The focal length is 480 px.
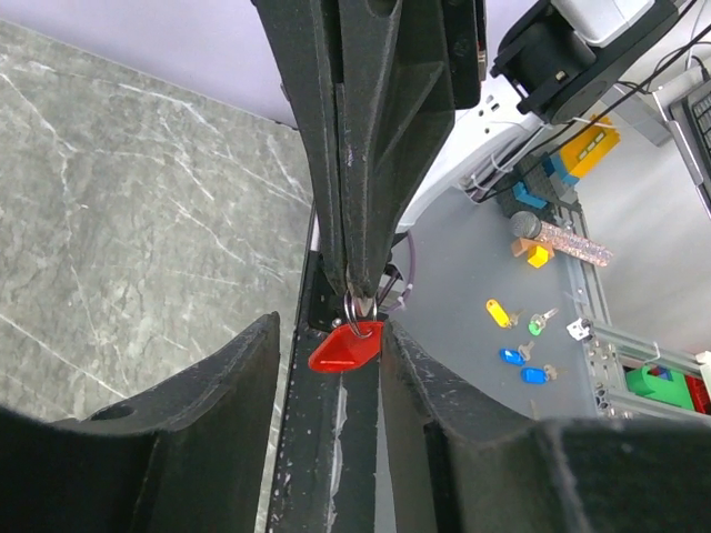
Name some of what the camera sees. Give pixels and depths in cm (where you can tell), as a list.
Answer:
- small metal keyring [351,308]
- red key [346,348]: 16.1 cm

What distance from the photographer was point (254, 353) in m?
0.109

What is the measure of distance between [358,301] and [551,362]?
711mm

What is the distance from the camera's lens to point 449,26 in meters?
0.152

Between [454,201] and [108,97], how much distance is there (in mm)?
577

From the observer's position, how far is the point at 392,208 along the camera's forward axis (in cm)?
15.8

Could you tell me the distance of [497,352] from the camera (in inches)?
28.80

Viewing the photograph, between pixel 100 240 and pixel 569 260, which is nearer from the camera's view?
pixel 100 240

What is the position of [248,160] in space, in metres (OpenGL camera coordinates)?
(-0.161, 0.159, -0.718)

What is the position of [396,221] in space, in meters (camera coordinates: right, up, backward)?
(0.013, 0.015, -0.158)

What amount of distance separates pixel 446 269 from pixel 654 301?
1195 millimetres

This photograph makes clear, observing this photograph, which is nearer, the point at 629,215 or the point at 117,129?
the point at 117,129

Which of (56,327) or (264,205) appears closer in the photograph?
(56,327)

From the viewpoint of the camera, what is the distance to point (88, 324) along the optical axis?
0.508 m

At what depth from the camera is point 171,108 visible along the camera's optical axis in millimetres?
705

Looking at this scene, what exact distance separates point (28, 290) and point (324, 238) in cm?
49.3

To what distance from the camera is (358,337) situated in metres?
0.156

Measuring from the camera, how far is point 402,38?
0.495 feet
